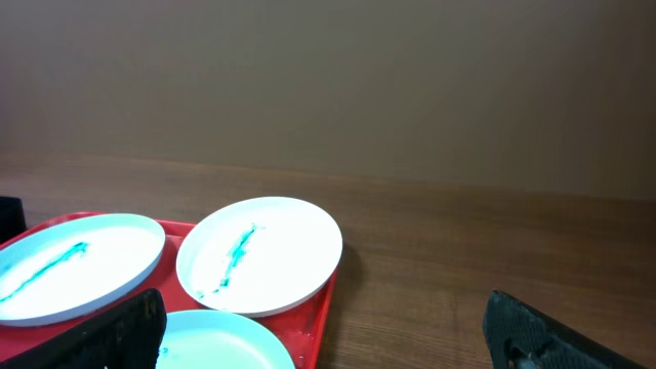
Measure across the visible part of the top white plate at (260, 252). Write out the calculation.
Physical span ≈ 17.8 cm
Opposite edges: (177, 275), (341, 239)
Span in pixels = √((341 - 177)² + (275 - 239)²) = 168 px
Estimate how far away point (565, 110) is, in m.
0.52
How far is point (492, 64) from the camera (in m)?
0.51
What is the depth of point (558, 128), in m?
0.54
